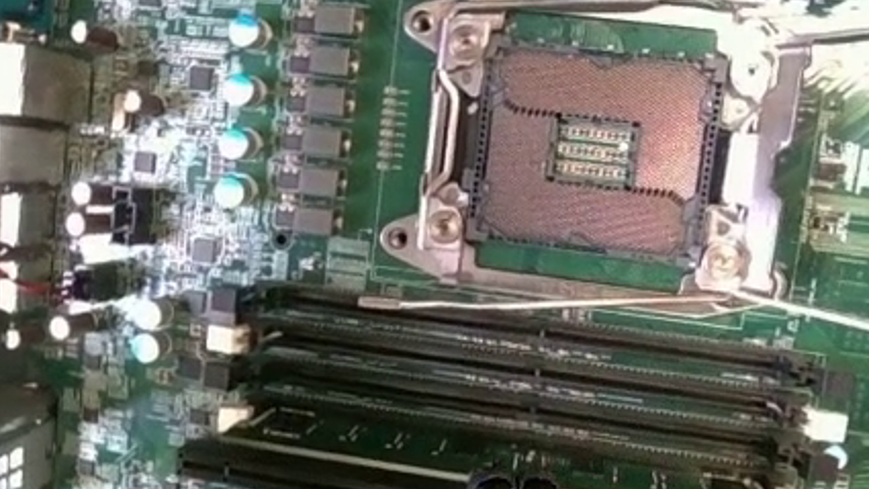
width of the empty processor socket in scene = 2.2 in.
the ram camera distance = 8.1 in.
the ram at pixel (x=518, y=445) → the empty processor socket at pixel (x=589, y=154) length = 3.0 in.
